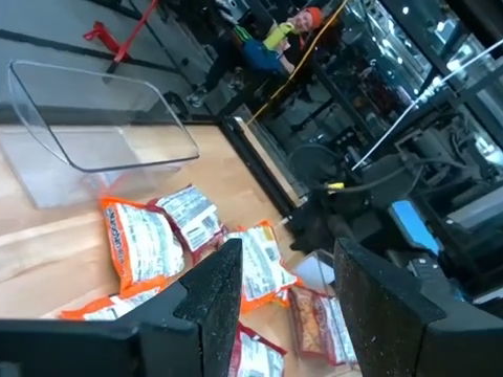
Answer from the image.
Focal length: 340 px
After going 50cm forward, am I still short of the packet @ (146, 249)?
no

Operator question: is the packet @ (146, 249) on the right of the gripper?
no

